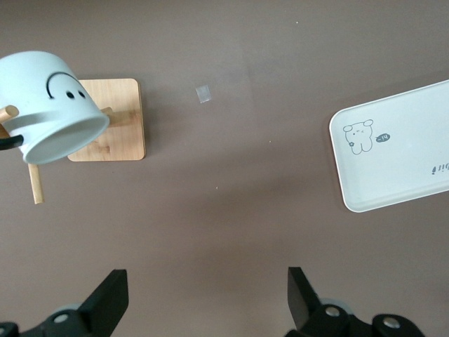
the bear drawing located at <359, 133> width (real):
50 mm
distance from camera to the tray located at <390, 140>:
541 mm
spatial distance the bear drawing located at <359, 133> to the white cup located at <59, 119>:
509 mm
